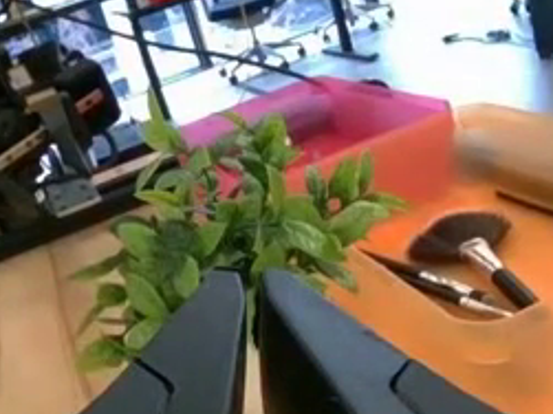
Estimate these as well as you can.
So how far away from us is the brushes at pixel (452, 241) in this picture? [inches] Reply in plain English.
19.5 inches.
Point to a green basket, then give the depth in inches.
I can't see the green basket here.
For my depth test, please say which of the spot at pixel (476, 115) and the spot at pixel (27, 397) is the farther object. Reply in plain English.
It's the spot at pixel (476, 115).
